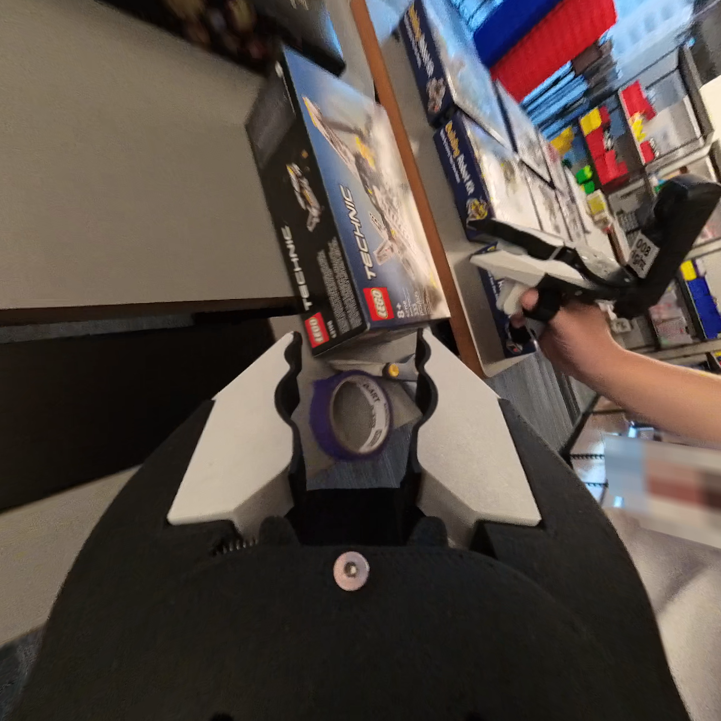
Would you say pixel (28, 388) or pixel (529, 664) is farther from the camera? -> pixel (28, 388)
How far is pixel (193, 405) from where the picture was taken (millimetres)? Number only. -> 235
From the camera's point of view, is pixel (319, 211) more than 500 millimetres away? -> No
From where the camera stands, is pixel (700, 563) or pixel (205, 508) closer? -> pixel (205, 508)
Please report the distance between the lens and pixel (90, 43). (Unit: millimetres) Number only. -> 246
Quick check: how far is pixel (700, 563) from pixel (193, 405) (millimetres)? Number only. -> 439
